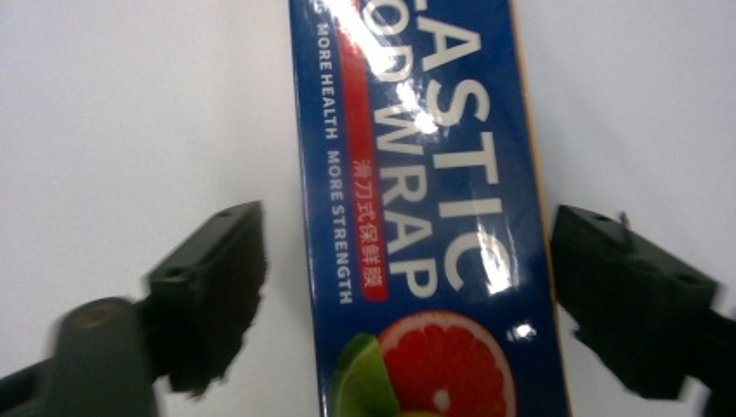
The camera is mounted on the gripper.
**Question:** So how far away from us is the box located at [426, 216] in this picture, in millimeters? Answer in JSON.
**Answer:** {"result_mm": 85}

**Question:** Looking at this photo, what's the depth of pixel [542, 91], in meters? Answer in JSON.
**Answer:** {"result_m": 0.141}

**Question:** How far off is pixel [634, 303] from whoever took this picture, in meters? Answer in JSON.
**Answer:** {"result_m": 0.066}

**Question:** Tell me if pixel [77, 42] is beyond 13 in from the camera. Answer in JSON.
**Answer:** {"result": false}

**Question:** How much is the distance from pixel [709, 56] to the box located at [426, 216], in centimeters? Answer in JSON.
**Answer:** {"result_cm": 14.8}

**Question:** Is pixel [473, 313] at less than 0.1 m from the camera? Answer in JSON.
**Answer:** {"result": true}

